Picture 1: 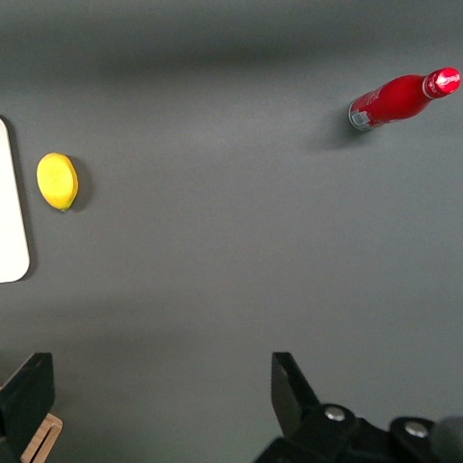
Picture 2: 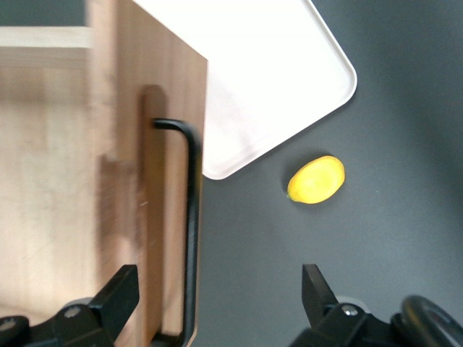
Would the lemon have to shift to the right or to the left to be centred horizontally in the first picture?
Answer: right
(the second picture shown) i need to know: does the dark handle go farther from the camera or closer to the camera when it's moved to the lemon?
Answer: farther
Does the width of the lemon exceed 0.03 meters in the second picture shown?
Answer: yes
